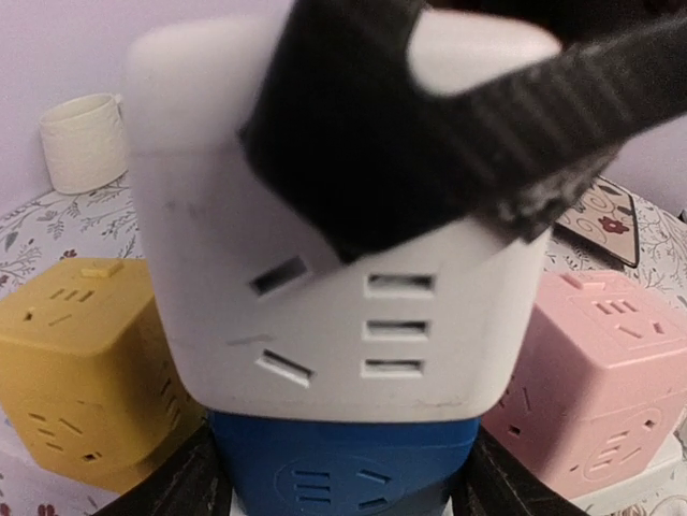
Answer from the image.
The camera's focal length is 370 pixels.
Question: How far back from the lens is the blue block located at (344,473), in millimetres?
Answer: 69 millimetres.

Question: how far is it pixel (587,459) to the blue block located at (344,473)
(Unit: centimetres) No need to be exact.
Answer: 7 centimetres.

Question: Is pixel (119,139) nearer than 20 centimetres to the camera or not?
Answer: No.

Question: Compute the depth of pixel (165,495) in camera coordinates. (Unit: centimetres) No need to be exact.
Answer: 6 centimetres.

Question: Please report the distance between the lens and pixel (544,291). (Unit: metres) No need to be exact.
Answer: 0.10 metres.

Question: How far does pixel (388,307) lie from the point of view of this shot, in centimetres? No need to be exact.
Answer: 4 centimetres.

